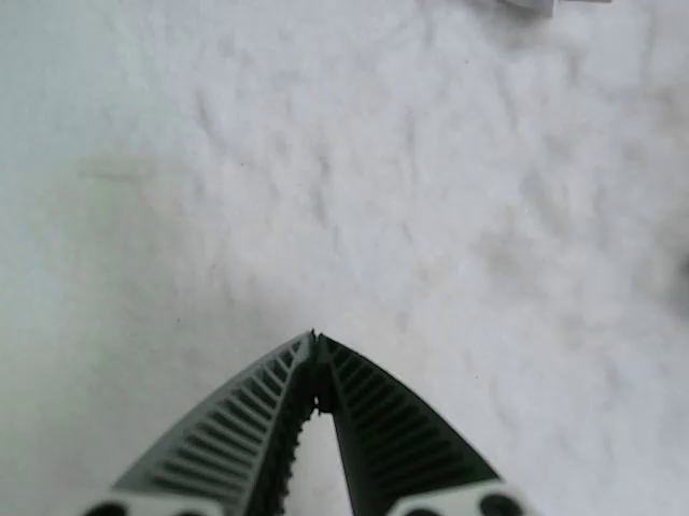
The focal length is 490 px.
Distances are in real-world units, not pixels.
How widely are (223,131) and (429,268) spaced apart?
0.268ft

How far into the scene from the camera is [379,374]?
0.107m

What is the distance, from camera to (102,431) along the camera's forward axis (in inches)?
6.58

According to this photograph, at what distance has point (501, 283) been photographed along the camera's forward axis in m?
0.144

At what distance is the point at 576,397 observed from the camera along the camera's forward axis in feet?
0.453

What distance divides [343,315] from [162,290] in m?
0.063

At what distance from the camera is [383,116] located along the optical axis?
154 mm

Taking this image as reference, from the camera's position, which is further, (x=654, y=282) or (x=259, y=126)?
(x=259, y=126)

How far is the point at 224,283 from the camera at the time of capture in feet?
0.529

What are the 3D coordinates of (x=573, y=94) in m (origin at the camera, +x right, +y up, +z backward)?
(0.070, 0.046, -0.143)

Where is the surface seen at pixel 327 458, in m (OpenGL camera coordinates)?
(-0.002, -0.063, -0.150)

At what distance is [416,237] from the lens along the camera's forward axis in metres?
0.150

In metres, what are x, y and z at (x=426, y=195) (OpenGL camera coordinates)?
(0.028, 0.018, -0.150)

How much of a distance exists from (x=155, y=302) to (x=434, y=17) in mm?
129

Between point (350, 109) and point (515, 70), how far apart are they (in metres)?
0.050

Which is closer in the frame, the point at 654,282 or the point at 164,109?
the point at 654,282

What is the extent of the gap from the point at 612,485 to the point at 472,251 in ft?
0.245

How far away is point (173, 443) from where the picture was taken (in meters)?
0.086

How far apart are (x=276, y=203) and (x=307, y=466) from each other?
8.3 centimetres

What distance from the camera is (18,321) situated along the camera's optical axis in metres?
0.176
